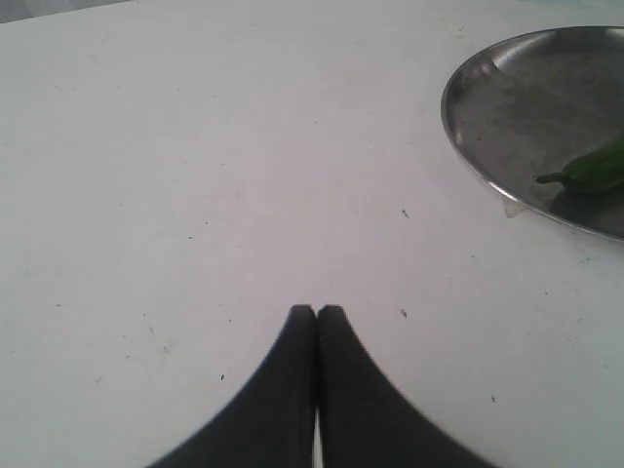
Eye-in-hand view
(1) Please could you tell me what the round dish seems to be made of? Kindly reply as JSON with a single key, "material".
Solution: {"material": "metal"}
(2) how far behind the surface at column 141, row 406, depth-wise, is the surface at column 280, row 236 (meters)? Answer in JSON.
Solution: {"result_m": 0.07}
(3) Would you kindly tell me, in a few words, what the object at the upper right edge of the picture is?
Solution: A round grey dish holding something green
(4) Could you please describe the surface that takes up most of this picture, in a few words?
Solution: A pale, whitish surface with dark specks
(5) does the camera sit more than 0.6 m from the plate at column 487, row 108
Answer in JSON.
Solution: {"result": false}
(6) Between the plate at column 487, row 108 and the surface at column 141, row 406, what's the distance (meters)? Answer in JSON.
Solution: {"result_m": 0.31}
